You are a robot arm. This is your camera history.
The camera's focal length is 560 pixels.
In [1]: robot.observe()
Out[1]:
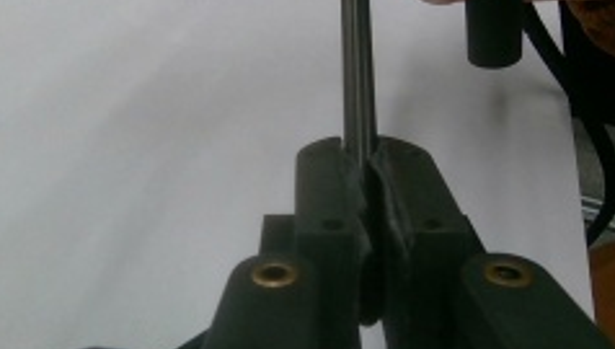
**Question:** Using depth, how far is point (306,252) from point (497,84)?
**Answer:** A string stretched from point (306,252) to point (497,84) would measure 30.7 centimetres.

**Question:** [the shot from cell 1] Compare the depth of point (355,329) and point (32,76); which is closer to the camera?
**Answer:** Measured from the camera, the closer of point (355,329) and point (32,76) is point (355,329).

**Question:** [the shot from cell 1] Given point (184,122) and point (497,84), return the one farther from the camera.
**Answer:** Of the two, point (184,122) and point (497,84), the farther is point (497,84).

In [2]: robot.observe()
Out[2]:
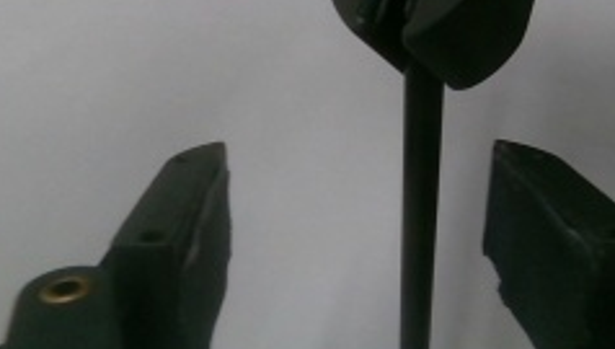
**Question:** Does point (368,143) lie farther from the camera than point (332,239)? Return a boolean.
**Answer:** True

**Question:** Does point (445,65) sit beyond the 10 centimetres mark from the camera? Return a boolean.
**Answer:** False

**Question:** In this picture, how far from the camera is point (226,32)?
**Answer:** The distance between the camera and point (226,32) comes out to 30.9 centimetres.

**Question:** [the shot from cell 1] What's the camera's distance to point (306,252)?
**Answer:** Along the camera's viewing axis, point (306,252) is 7.9 centimetres out.

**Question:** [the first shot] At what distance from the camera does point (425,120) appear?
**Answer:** Along the camera's viewing axis, point (425,120) is 31.1 centimetres out.

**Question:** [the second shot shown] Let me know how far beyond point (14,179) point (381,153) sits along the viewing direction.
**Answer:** The range offset of point (381,153) beyond point (14,179) is 3.3 centimetres.

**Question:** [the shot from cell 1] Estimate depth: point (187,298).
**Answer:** The distance from the camera to point (187,298) is 20.2 centimetres.

